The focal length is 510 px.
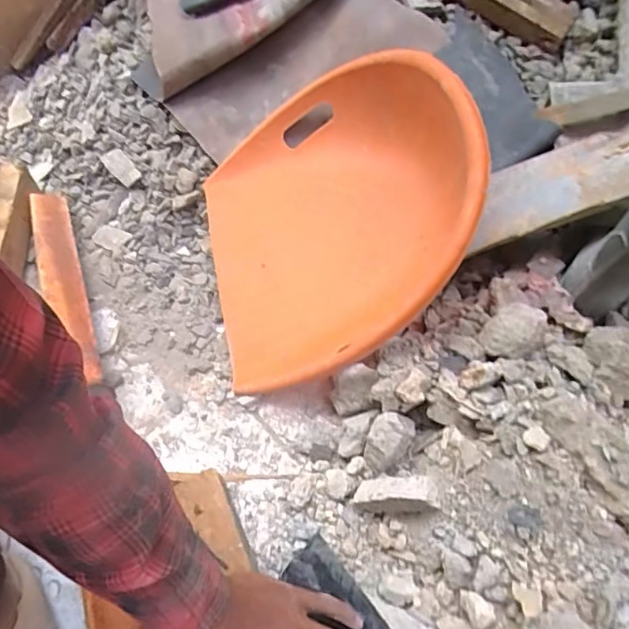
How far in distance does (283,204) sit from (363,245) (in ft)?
0.521

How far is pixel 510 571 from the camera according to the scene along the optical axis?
0.454m

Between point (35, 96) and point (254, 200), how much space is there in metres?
0.619

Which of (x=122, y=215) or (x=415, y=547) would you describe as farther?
(x=122, y=215)

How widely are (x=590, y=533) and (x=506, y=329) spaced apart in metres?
0.198

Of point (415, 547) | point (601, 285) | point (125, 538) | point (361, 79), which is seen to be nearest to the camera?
point (125, 538)

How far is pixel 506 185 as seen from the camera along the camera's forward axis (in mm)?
669

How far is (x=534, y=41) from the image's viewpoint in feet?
2.710

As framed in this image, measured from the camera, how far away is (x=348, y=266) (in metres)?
0.698

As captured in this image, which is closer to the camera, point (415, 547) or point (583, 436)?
point (583, 436)

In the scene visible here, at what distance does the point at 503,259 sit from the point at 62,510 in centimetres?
67.4

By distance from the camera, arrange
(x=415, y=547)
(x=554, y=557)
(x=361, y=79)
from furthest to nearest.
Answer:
(x=361, y=79) → (x=415, y=547) → (x=554, y=557)

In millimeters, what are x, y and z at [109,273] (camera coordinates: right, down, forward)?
(-323, -65, 809)

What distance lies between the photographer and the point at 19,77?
1.142 m

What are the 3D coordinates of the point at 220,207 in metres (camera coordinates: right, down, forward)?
(-0.152, -0.172, 0.826)

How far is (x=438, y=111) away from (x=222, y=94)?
39.1 cm

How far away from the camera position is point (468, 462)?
0.496m

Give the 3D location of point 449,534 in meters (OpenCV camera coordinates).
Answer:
(0.128, 0.208, 0.487)

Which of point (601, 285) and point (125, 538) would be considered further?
point (601, 285)

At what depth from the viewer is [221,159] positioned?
860 mm

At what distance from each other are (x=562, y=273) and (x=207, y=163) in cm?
57.1

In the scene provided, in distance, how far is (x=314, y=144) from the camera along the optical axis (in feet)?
2.676

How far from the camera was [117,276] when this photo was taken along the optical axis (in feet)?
2.619
